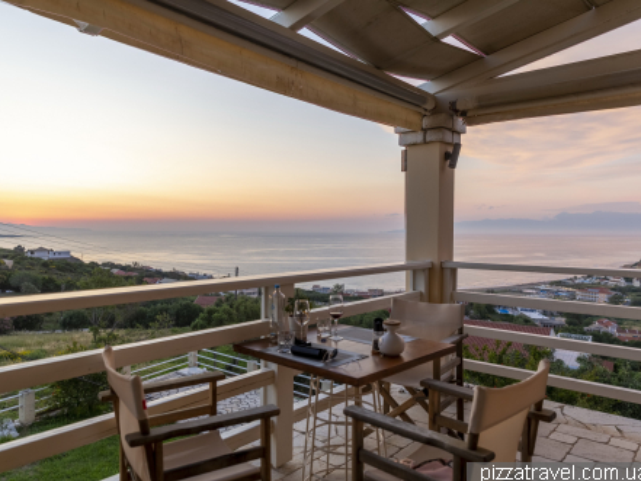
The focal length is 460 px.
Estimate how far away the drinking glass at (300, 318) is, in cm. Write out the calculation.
Opposite edges: (301, 299), (301, 342)
True size ≈ 24.0 cm
Apparent size = 342 − 299 = 43 px
Depth = focal length × true size / apparent size = 460 × 24.0 / 43 = 256.7 cm
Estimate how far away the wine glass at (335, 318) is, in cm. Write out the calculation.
Opposite edges: (336, 293), (336, 344)
True size ≈ 29.5 cm
Apparent size = 344 − 293 = 51 px
Depth = focal length × true size / apparent size = 460 × 29.5 / 51 = 266.1 cm
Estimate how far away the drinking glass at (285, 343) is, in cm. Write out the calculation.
Opposite edges: (284, 331), (284, 352)
True size ≈ 11.7 cm
Apparent size = 352 − 331 = 21 px
Depth = focal length × true size / apparent size = 460 × 11.7 / 21 = 256.3 cm
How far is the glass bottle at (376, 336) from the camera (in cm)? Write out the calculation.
Opposite edges: (379, 317), (376, 353)
True size ≈ 19.9 cm
Apparent size = √((379 − 376)² + (353 − 317)²) = 36 px
Depth = focal length × true size / apparent size = 460 × 19.9 / 36 = 254.3 cm
